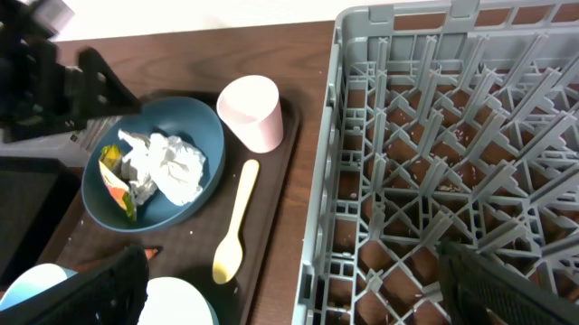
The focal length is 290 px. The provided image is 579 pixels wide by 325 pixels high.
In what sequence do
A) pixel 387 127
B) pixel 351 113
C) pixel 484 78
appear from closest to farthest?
1. pixel 484 78
2. pixel 387 127
3. pixel 351 113

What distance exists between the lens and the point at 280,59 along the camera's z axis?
0.500 meters

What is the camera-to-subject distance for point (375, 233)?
0.967ft

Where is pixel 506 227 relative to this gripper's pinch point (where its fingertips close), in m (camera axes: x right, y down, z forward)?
(0.181, 0.020, 0.145)

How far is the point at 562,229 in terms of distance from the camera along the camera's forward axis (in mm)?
286

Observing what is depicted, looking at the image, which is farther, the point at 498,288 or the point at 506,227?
the point at 506,227

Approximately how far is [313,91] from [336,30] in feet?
0.346

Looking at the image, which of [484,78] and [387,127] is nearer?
[484,78]

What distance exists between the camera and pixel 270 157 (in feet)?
1.321

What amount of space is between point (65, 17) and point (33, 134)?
0.393ft

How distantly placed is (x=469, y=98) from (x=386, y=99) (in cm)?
9.8

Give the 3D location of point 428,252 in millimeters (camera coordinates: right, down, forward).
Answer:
(148, 95, 304)

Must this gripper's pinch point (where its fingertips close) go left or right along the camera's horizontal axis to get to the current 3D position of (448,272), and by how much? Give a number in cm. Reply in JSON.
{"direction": "right", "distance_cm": 5.0}

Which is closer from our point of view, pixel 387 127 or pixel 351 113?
pixel 387 127

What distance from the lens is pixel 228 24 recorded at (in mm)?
565

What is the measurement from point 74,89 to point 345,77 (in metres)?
0.315

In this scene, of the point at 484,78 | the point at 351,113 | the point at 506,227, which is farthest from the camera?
the point at 351,113

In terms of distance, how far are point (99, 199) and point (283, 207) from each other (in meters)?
0.245

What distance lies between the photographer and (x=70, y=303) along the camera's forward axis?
0.063 m

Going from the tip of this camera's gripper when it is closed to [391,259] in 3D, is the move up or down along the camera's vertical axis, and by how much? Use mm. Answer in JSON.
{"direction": "down", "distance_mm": 69}

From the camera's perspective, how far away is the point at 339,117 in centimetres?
36.6

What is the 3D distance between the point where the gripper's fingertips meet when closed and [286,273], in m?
0.249

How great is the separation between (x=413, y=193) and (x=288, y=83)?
25.5cm

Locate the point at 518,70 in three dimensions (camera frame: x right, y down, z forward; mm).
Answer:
(281, -109, 351)

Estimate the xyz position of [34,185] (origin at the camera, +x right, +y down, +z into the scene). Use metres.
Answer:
(-0.400, 0.039, 0.462)

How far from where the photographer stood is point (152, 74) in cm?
54.9

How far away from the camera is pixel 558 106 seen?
347 millimetres
